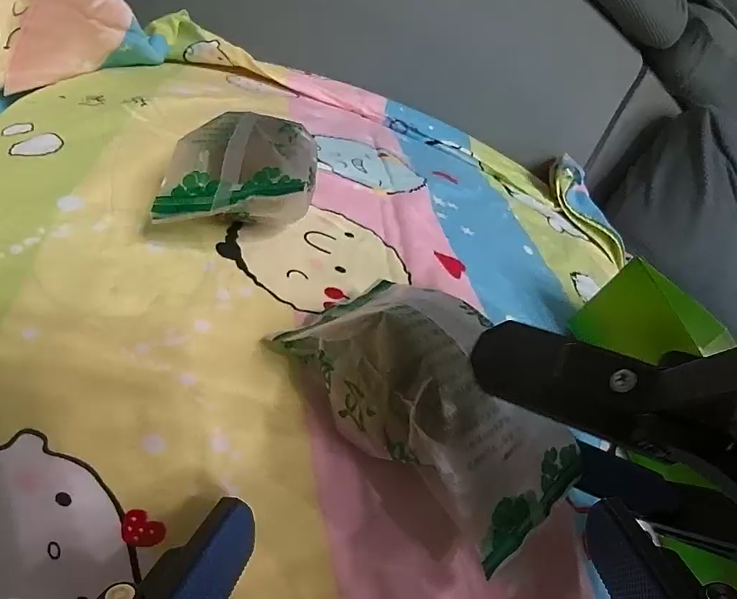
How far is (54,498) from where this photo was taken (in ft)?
0.310

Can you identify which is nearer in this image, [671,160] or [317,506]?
[317,506]

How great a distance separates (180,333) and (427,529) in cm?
11.5

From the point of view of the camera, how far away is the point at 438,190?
0.382m

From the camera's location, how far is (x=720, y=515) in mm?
106

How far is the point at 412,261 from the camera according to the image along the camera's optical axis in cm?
26.6

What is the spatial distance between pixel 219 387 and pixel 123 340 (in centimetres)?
4.0

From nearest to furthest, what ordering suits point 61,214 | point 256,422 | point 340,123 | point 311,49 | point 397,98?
1. point 256,422
2. point 61,214
3. point 340,123
4. point 311,49
5. point 397,98

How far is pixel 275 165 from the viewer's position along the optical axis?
178 millimetres

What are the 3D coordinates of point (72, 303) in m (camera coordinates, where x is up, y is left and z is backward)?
(0.004, 0.113, -0.144)

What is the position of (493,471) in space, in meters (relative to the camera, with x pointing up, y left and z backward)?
(-0.051, -0.037, -0.122)

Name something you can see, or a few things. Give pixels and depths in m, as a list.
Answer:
- cartoon bedsheet (87, 332): 0.138 m

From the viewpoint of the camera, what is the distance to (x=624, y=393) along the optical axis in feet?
0.246

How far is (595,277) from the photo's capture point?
429 millimetres

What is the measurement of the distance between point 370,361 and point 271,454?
0.152 ft

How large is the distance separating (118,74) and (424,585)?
45.2 centimetres

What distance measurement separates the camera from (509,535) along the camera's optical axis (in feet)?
0.392

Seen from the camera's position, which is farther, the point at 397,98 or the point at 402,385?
the point at 397,98
